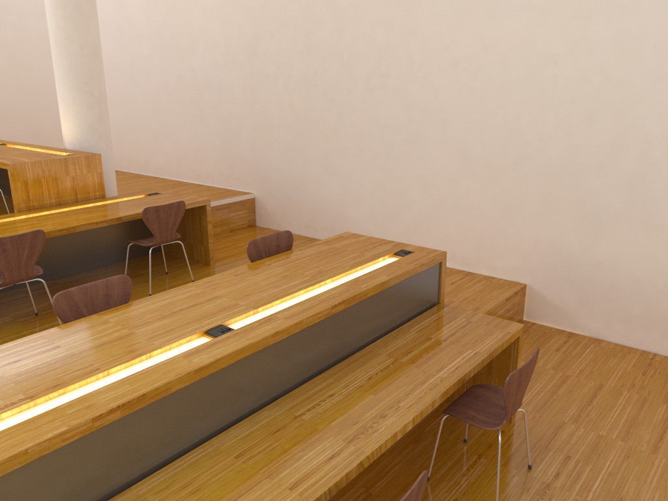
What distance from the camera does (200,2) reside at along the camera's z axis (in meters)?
6.35

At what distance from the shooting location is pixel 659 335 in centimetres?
415

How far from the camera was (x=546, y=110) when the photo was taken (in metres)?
4.29

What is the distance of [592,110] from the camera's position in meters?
4.10

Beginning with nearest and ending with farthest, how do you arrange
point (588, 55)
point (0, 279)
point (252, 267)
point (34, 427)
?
point (34, 427) → point (252, 267) → point (0, 279) → point (588, 55)

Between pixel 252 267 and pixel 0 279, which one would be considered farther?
pixel 0 279

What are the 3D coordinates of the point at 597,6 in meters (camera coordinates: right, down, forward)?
(1.79, -1.66, 3.93)

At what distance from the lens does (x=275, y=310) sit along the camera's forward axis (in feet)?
8.69

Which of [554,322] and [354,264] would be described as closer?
[354,264]

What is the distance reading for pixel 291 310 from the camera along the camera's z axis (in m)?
2.60

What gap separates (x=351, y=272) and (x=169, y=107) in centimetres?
486

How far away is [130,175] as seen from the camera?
7.67m

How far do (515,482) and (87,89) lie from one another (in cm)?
472

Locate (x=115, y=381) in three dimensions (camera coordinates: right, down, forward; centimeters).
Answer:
(-75, 45, 199)

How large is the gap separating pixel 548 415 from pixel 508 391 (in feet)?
3.62

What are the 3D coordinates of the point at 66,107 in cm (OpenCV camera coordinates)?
(-244, -130, 527)

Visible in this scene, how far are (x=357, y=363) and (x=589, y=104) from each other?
105 inches

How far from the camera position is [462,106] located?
15.4 feet

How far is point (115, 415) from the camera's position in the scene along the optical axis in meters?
1.85

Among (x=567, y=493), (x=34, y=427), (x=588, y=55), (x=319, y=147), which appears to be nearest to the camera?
(x=34, y=427)

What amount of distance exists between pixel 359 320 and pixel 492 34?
9.02 ft

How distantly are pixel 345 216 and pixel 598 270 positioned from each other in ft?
7.84

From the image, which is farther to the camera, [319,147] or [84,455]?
[319,147]
